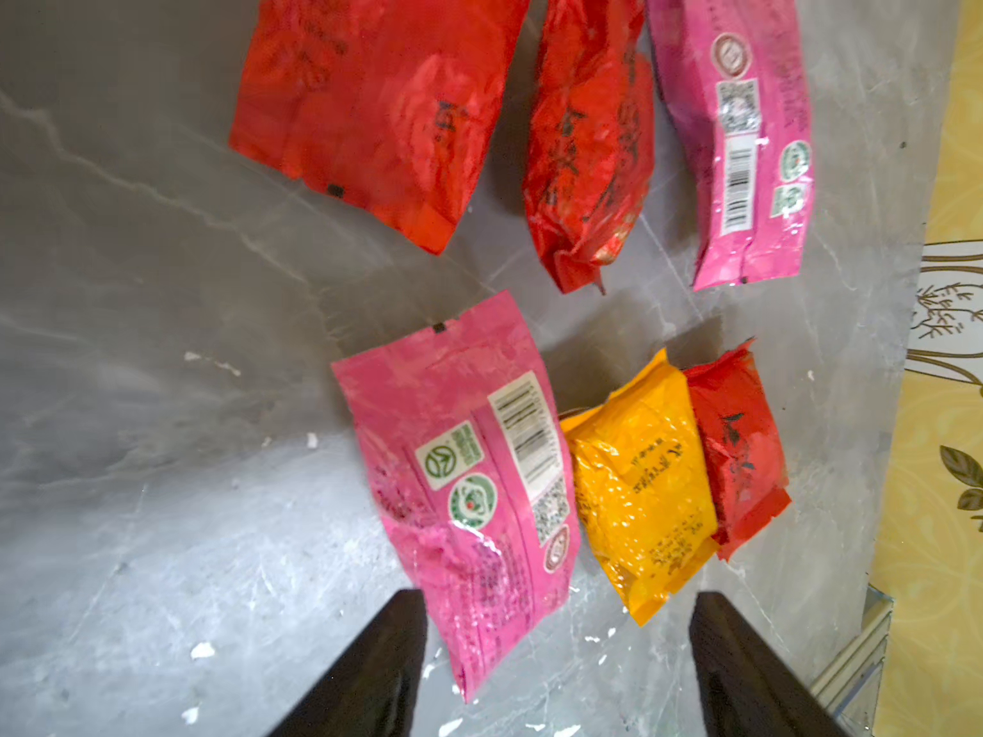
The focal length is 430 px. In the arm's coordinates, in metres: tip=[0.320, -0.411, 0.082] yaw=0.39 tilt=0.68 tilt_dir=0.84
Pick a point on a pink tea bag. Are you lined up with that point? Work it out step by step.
Pink tea bag: at (465, 452)
Spot straight below the gripper: (483, 545)
Gap right in the picture ≈ -0.003 m
Gap up in the picture ≈ 0.026 m
Picture right, in the arm's axes = (cos(yaw), sin(yaw)) = (cos(0.39), sin(0.39)) = (0.925, 0.380)
Picture up, in the arm's axes = (-sin(yaw), cos(yaw)) = (-0.380, 0.925)
Move = gap right · picture right + gap up · picture up = -0.003 · (0.925, 0.380) + 0.026 · (-0.380, 0.925) = (-0.013, 0.023) m
New position = tip + move = (0.320, -0.411) + (-0.013, 0.023) = (0.307, -0.388) m
Length of the move = √((-0.013)² + 0.023²) = 0.026 m
Lined up (within 0.02 m)? 0.026 ≥ 0.02, so no
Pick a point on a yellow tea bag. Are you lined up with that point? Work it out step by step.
Yellow tea bag: at (635, 444)
Spot straight below the gripper: (483, 545)
Gap right in the picture ≈ 0.065 m
Gap up in the picture ≈ 0.012 m
Picture right, in the arm's axes = (cos(yaw), sin(yaw)) = (cos(0.39), sin(0.39)) = (0.925, 0.380)
Picture up, in the arm's axes = (-sin(yaw), cos(yaw)) = (-0.380, 0.925)
Move = gap right · picture right + gap up · picture up = 0.065 · (0.925, 0.380) + 0.012 · (-0.380, 0.925) = (0.056, 0.036) m
New position = tip + move = (0.320, -0.411) + (0.056, 0.036) = (0.376, -0.375) m
Length of the move = √(0.056² + 0.036²) = 0.067 m
Lined up (within 0.02 m)? 0.067 ≥ 0.02, so no
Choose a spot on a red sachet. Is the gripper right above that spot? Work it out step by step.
Red sachet: at (747, 468)
Spot straight below the gripper: (483, 545)
Gap right in the picture ≈ 0.140 m
Gap up in the picture ≈ -0.014 m (measured in the arm's xy plane; from this camera angle, the point appears above the landing spot)
Picture right, in the arm's axes = (cos(yaw), sin(yaw)) = (cos(0.39), sin(0.39)) = (0.925, 0.380)
Picture up, in the arm's axes = (-sin(yaw), cos(yaw)) = (-0.380, 0.925)
Move = gap right · picture right + gap up · picture up = 0.140 · (0.925, 0.380) + (-0.014) · (-0.380, 0.925) = (0.135, 0.040) m
New position = tip + move = (0.320, -0.411) + (0.135, 0.040) = (0.455, -0.371) m
Length of the move = √(0.135² + 0.040²) = 0.141 m
Lined up (within 0.02 m)? 0.141 ≥ 0.02, so no
